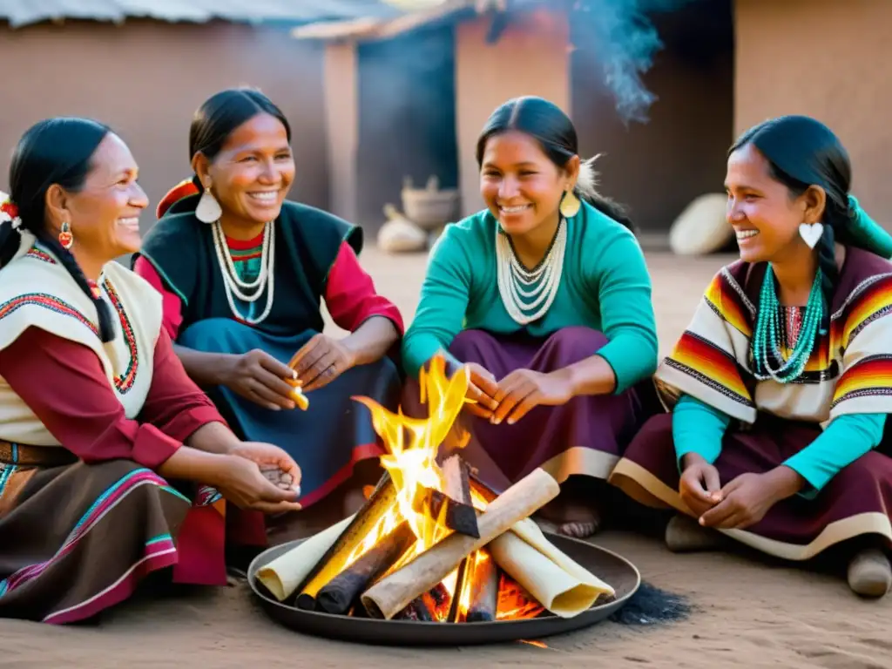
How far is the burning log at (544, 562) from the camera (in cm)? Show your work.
Endpoints: (502, 534), (590, 608)
True span ≈ 28.9 cm
Apparent span = √((590 - 502)² + (608 - 534)²) = 115 px
Focal length ≈ 1210 px
Distance from the camera = focal length × true span / apparent span = 1210 × 28.9 / 115 = 304.1 cm
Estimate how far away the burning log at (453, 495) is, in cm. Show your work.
Endpoints: (454, 454), (454, 533)
True span ≈ 19.7 cm
Apparent span = 533 - 454 = 79 px
Distance from the camera = focal length × true span / apparent span = 1210 × 19.7 / 79 = 301.7 cm
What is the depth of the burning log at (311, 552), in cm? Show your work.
Endpoints: (353, 514), (272, 596)
True span ≈ 29.9 cm
Apparent span = √((353 - 272)² + (596 - 514)²) = 115 px
Distance from the camera = focal length × true span / apparent span = 1210 × 29.9 / 115 = 314.6 cm
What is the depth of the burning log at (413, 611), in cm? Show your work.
Endpoints: (393, 618), (433, 620)
True span ≈ 9.9 cm
Apparent span = √((433 - 393)² + (620 - 618)²) = 40 px
Distance from the camera = focal length × true span / apparent span = 1210 × 9.9 / 40 = 299.5 cm
